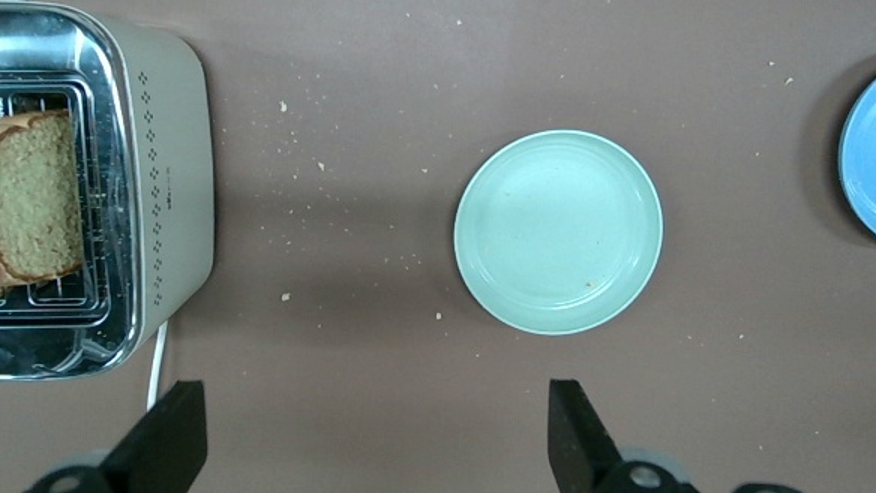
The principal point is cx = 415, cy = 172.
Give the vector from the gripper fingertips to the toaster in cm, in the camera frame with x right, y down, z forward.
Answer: [-23.9, -13.5, 19.0]
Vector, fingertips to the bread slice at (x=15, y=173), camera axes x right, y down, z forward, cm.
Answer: [-22.7, -6.2, 17.7]
